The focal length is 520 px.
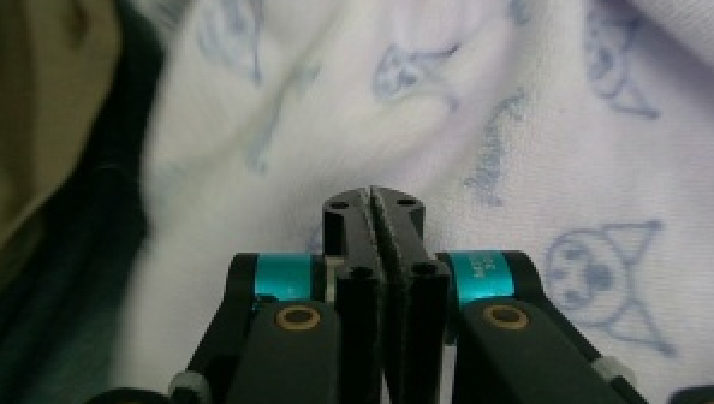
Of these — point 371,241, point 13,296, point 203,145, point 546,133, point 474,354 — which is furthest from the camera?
point 13,296

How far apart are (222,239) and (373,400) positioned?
0.309ft

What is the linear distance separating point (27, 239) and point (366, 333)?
18.9 cm

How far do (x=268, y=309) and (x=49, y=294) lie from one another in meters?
0.191

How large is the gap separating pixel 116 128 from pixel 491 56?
178 mm

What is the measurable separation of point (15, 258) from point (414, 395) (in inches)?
7.60

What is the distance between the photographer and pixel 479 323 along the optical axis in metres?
0.072

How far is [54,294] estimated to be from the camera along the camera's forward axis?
21.8cm

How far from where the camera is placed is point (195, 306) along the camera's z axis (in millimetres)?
164

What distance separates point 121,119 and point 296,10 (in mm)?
124

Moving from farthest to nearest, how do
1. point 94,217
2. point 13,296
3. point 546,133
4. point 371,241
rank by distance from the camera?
1. point 94,217
2. point 13,296
3. point 546,133
4. point 371,241

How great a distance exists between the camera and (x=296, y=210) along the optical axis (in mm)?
164

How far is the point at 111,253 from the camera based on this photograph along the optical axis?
0.236 m

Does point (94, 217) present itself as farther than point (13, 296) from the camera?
Yes

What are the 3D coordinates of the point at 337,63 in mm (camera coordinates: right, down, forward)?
(-7, -44, 169)

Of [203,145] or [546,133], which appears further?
[203,145]

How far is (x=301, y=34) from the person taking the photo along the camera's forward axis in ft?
0.579

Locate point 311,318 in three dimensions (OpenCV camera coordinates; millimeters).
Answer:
(-6, 16, 72)

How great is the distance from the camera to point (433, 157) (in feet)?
0.536

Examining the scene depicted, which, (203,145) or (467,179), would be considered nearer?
(467,179)

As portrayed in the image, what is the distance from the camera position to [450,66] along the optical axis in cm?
17.2

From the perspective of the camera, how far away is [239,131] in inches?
6.89

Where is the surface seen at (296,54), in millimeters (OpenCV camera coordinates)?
(-21, -50, 177)
